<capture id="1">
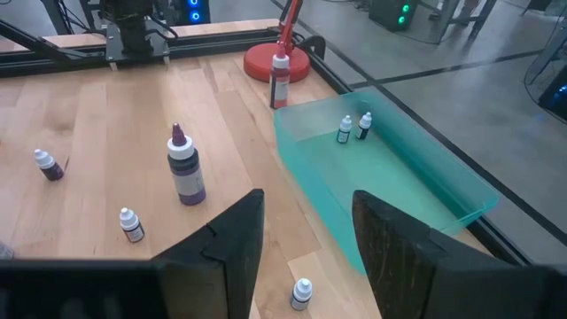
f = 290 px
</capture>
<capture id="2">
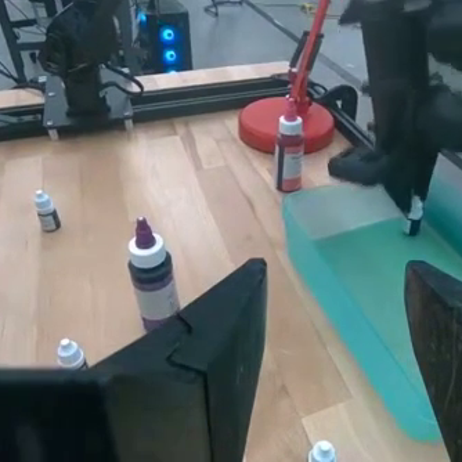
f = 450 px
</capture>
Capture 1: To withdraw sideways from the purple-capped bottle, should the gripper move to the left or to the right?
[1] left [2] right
2
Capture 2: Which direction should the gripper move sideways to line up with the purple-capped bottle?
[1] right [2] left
2
